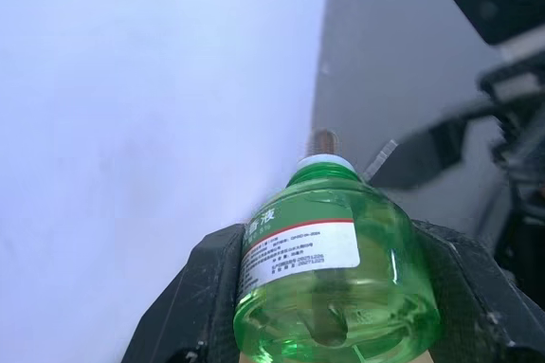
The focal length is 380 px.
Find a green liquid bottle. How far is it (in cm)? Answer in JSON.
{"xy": [336, 297], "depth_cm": 6.8}
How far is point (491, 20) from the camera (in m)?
0.17
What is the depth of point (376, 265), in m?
0.07
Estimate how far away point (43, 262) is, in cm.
21.9
